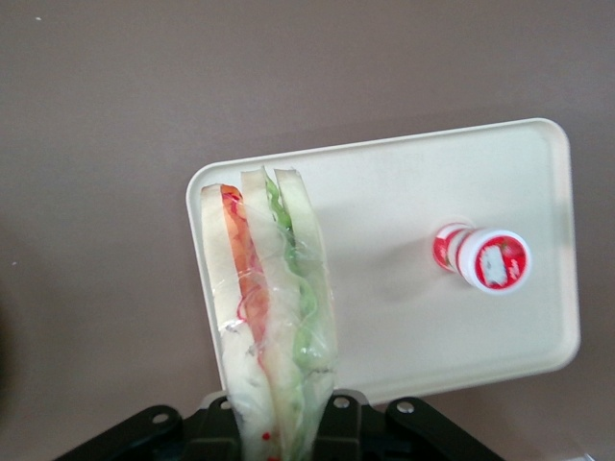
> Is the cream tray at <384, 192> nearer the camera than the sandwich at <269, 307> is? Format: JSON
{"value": false}
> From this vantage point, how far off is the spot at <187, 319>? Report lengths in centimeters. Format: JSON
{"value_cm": 37.1}
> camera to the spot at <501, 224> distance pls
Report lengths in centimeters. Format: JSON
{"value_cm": 38.0}
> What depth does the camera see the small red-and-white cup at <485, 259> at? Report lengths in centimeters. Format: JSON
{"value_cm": 29.7}
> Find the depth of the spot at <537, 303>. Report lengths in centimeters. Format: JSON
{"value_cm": 39.5}
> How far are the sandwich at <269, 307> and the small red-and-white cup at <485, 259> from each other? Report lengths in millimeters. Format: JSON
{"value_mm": 236}
